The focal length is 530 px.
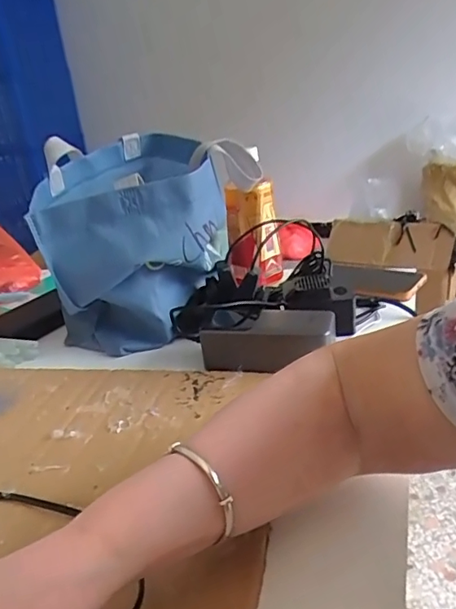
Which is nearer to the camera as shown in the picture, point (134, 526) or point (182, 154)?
point (134, 526)

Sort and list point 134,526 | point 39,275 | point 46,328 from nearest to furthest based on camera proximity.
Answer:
1. point 134,526
2. point 46,328
3. point 39,275

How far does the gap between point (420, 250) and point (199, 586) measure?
1.991m

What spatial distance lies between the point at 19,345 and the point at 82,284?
13.6cm

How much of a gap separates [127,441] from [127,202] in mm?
232

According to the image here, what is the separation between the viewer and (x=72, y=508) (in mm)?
368

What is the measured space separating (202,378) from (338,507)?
21.3 centimetres

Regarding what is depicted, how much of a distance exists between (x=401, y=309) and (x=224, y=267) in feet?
0.700

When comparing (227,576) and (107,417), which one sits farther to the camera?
(107,417)

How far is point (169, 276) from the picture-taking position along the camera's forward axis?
60.8 cm

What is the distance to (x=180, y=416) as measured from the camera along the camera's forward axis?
466 millimetres

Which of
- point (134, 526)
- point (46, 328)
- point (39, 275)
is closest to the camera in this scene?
point (134, 526)

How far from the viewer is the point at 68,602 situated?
20.9cm

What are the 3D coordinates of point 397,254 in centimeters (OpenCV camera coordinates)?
(69.0, -20.0, 215.6)

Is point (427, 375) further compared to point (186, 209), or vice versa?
point (186, 209)

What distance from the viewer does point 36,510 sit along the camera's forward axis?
0.369 meters

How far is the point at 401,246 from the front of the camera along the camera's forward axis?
7.123 feet

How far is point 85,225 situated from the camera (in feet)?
1.682

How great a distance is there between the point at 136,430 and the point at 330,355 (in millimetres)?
201

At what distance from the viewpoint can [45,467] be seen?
1.364 feet

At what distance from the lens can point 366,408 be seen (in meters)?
0.310

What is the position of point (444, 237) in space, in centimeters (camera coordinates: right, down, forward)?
(84.1, -25.8, 207.0)

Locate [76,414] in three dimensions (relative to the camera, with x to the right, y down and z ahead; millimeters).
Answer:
(-142, 103, 486)
